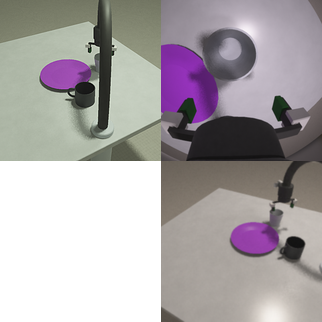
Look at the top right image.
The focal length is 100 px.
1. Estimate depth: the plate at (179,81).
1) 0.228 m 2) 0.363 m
1
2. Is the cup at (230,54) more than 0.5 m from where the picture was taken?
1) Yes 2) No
2
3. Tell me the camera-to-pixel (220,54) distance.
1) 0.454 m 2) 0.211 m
2
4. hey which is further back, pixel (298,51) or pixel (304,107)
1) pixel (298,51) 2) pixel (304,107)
2
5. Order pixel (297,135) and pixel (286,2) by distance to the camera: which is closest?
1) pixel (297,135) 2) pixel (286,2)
2
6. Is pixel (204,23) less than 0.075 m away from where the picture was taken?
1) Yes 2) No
2
